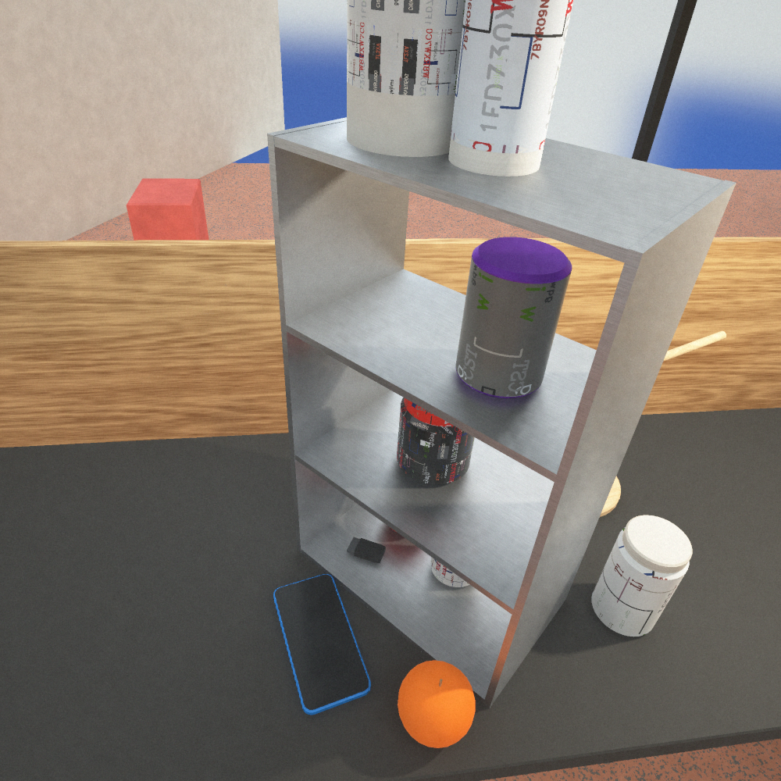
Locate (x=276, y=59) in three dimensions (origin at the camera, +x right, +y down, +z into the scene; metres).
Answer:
(-0.949, -2.742, 4.818)

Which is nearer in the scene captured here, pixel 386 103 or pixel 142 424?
pixel 386 103

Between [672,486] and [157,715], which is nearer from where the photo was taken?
[157,715]

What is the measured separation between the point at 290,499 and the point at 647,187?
1.993ft

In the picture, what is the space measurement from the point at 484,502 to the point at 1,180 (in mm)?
3248

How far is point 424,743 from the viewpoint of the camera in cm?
55.2

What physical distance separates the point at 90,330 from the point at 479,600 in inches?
29.31

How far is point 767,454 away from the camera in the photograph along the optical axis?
95.1 centimetres

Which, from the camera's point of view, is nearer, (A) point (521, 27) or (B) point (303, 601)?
(A) point (521, 27)

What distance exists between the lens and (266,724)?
585 mm

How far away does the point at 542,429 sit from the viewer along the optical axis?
444 mm

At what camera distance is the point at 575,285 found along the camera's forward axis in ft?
3.398

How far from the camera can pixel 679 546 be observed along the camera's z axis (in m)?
0.619

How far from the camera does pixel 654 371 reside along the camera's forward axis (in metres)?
0.486

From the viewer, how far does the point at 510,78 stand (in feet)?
1.172

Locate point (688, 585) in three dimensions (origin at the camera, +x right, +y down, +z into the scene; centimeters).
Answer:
(38.1, 24.9, 74.3)

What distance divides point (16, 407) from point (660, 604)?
1057 millimetres
